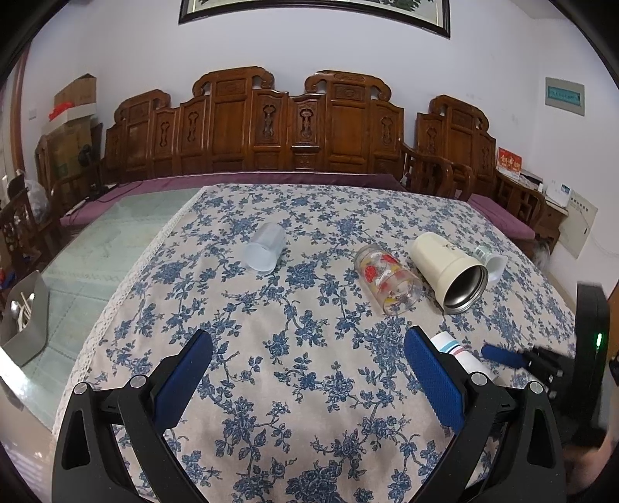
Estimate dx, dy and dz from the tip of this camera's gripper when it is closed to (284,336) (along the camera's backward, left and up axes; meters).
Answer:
(-0.154, 0.030, -0.056)

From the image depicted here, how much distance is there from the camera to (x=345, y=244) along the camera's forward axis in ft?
1.519

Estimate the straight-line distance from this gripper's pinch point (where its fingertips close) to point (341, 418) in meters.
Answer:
0.144

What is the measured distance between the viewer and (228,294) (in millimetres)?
335

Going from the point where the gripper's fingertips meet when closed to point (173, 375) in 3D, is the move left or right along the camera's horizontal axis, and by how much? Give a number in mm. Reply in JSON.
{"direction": "left", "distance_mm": 52}

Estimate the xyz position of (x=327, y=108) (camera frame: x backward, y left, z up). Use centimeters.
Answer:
(-118.3, -11.1, 90.4)

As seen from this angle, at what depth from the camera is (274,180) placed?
1138 mm

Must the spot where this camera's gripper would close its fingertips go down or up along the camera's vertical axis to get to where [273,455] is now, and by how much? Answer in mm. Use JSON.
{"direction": "down", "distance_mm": 144}

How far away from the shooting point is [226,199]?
0.621 metres

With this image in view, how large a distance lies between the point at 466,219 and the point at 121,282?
922 millimetres

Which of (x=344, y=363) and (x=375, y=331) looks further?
(x=375, y=331)

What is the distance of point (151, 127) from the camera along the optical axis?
1147 mm

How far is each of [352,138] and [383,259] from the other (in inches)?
46.75

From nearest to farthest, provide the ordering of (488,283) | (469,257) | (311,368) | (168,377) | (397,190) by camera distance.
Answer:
(168,377) < (311,368) < (469,257) < (488,283) < (397,190)

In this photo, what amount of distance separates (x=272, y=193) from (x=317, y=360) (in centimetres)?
52.4

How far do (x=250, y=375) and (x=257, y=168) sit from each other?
1.292 meters

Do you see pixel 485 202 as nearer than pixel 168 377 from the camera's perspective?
No

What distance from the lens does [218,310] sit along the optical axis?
0.309 metres

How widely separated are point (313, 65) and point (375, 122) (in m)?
0.519

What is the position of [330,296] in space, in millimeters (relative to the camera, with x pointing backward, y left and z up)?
(-345, -32, -49)

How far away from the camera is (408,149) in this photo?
3.748 feet

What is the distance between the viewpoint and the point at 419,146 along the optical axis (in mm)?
1279

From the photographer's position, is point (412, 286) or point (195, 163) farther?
point (195, 163)

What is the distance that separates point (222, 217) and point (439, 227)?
55.7 centimetres

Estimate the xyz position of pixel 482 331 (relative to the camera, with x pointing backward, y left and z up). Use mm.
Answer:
(-287, -270, -106)

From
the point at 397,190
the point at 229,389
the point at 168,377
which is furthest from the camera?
the point at 397,190

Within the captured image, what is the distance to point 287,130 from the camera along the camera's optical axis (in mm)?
1231
